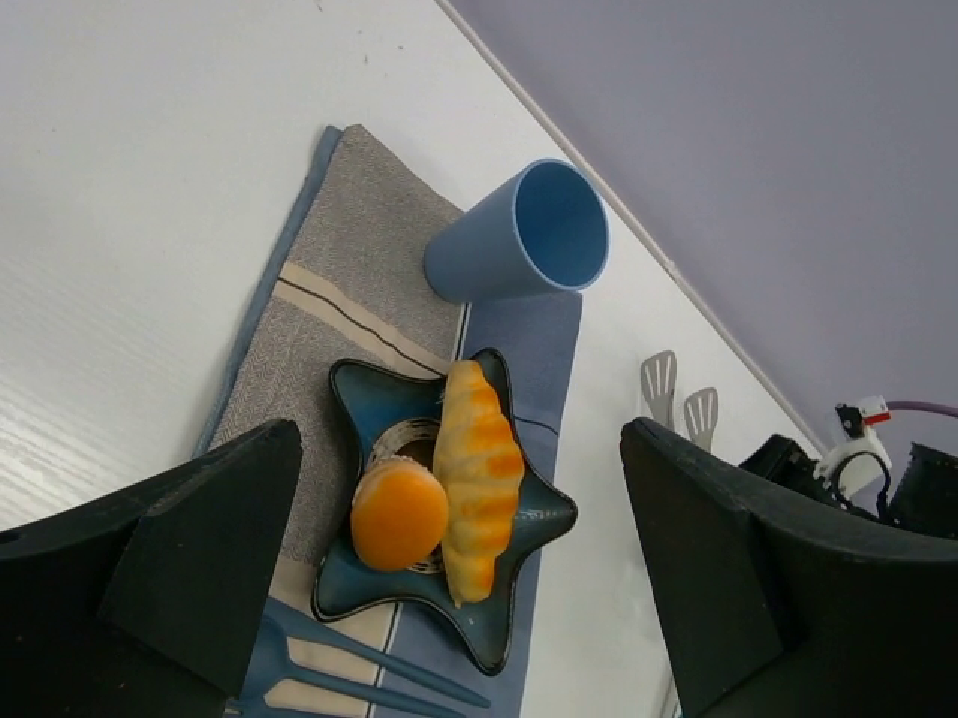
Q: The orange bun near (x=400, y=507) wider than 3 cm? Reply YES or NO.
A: YES
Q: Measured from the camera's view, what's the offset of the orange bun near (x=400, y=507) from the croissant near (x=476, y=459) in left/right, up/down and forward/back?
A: left by 4.1 cm, then down by 2.0 cm, then back by 3.5 cm
